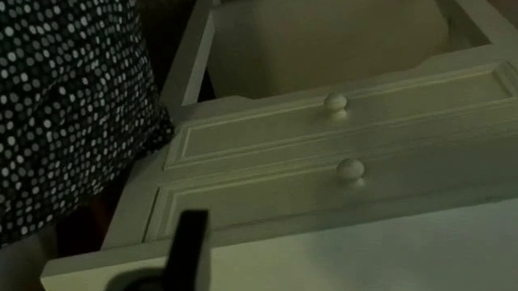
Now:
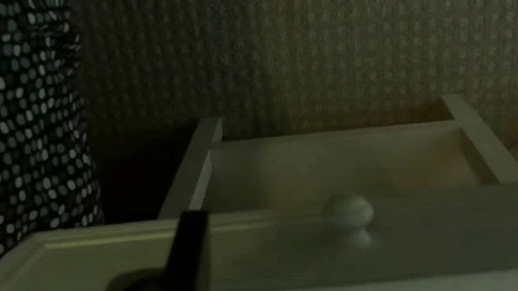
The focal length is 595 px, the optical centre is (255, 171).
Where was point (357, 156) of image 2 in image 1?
[337, 2]
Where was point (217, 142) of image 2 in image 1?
[217, 4]
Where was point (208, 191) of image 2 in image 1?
[212, 49]
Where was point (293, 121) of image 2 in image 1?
out of view
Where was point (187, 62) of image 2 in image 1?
out of view
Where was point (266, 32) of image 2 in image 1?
out of view
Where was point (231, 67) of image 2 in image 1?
out of view
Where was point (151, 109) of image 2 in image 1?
out of view
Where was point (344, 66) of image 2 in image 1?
out of view
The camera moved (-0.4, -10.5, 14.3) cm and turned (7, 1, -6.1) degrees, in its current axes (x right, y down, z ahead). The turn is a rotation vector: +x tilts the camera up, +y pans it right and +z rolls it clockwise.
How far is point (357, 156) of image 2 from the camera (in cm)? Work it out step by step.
In image 1: (337, 2)
Lens distortion: small
With the camera's turn undone = (337, 2) rotated by (-7, -1, 6.1) degrees = (338, 87)
Disparity in y = 87 - 156 = -69 px
Pixels from centre = 87 - 171 = -84 px
Depth = (focal length * move down - pixels from centre * move ahead) / disparity = (595 * (-10.5) - (-84) * 14.3) / (-69) = (-6247.5 - (-1201.2)) / (-69) = -5046.3 / (-69) = 73.1 cm
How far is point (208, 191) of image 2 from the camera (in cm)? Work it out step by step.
In image 1: (212, 49)
Lens distortion: small
With the camera's turn undone = (212, 49) rotated by (-7, -1, 6.1) degrees = (212, 119)
Disparity in y = 119 - 191 = -72 px
Pixels from centre = 119 - 171 = -52 px
Depth = (focal length * move down - pixels from centre * move ahead) / disparity = (595 * (-10.5) - (-52) * 14.3) / (-72) = (-6247.5 - (-743.6)) / (-72) = -5503.9 / (-72) = 76.4 cm
